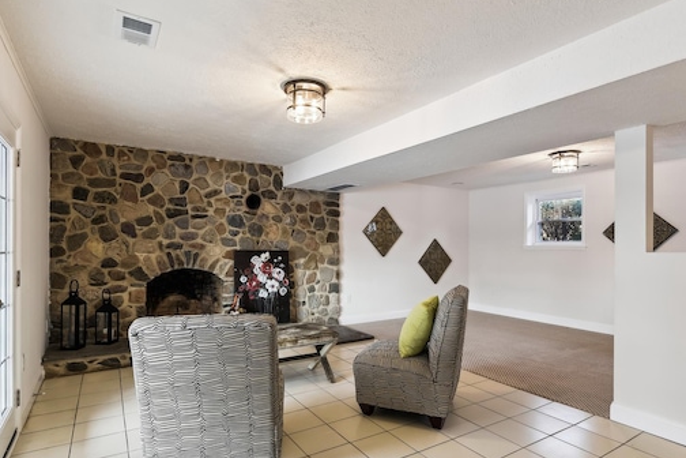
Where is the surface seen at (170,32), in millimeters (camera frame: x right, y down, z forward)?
(-884, -1002, 2024)

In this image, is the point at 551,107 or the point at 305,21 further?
the point at 551,107

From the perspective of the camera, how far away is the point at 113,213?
4241 mm

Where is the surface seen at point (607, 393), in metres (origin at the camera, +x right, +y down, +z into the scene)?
(2.21, 1.38, 3.19)

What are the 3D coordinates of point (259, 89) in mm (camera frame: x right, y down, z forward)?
(-581, -957, 2716)

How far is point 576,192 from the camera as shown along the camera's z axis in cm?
584

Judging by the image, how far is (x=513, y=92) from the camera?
239 cm

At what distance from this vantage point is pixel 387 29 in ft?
6.59

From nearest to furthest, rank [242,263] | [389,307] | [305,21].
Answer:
[305,21]
[242,263]
[389,307]

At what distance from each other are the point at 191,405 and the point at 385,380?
1.35m

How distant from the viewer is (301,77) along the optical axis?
2.54 meters

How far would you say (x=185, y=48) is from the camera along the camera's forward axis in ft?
7.16

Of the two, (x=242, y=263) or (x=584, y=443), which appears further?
(x=242, y=263)

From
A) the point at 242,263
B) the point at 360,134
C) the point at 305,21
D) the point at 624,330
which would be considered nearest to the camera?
the point at 305,21

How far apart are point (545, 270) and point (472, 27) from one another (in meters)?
5.13

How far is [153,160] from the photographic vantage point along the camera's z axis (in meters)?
4.47

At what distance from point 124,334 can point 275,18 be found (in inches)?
154

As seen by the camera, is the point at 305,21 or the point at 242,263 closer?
the point at 305,21

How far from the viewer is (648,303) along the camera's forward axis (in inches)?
103

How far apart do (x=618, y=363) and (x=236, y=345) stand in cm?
267

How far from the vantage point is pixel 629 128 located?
108 inches

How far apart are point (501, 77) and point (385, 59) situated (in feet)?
2.46

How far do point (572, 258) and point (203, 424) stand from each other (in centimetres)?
570
